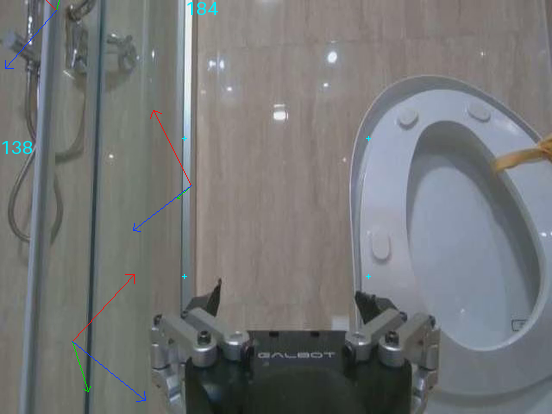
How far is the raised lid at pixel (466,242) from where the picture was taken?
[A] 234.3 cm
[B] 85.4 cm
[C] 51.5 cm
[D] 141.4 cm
C
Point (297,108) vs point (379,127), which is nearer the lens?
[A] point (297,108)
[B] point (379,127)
B
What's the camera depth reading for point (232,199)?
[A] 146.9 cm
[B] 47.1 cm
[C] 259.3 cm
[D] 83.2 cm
D
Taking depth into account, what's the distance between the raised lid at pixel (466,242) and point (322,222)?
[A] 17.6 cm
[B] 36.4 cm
B
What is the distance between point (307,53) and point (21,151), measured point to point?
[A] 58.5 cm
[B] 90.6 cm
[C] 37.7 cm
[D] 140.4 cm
B
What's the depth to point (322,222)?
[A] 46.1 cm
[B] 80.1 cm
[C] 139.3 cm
B
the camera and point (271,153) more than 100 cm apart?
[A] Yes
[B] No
B
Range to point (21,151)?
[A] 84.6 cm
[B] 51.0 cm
A
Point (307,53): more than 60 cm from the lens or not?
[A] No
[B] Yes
B
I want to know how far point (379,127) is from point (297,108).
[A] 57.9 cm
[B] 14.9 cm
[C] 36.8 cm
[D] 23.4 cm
C
